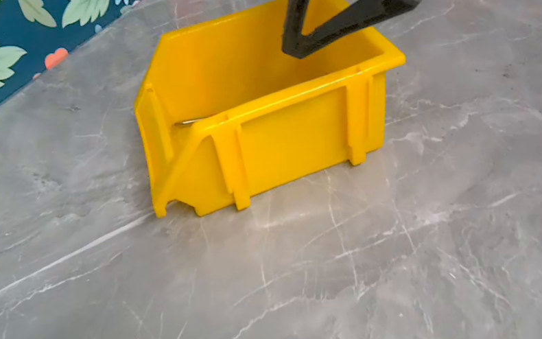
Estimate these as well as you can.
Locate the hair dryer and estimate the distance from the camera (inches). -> I don't see the hair dryer anywhere in the frame.
I'd like the distance from the camera to pixel (265, 153). -> Roughly 12.5 in from the viewpoint.
bin visible? (Y/N) -> Y
